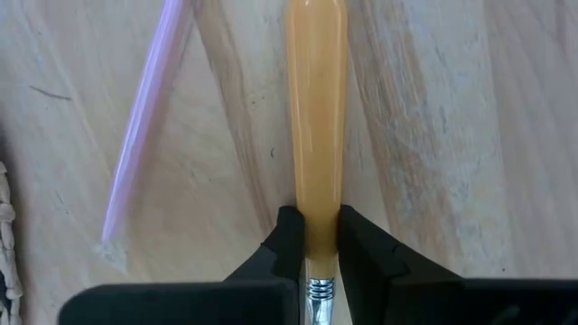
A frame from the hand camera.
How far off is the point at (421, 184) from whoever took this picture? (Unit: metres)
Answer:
approx. 0.094 m
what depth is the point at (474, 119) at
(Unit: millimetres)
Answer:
approx. 89 mm
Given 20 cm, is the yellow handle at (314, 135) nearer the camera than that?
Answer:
yep
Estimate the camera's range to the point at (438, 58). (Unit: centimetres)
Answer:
approx. 8.4 cm
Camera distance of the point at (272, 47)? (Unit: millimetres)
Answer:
approx. 81 mm
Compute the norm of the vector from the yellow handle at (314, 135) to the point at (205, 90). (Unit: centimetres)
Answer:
approx. 3.4 cm
